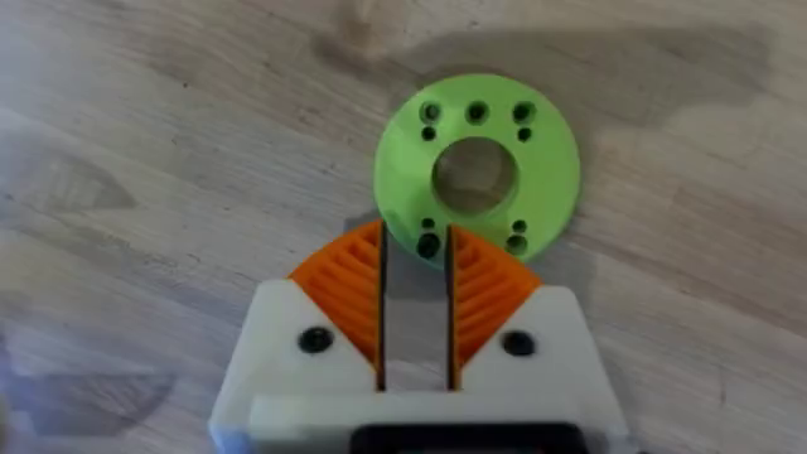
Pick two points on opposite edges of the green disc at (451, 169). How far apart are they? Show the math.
Real span ~ 8.7 cm
Endpoints: (375, 174), (579, 162)
Span in pixels = sqrt((579 - 375)**2 + (174 - 162)**2) = 204 px
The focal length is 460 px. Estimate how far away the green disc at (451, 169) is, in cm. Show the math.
Depth = focal length * real span / span in pixels = 460 * 8.7 / 204 = 19.6 cm
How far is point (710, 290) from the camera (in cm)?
21.9
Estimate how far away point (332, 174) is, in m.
0.224
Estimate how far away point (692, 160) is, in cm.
20.7
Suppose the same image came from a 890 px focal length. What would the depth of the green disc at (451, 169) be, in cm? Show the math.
Depth = focal length * real span / span in pixels = 890 * 8.7 / 204 = 38.0 cm
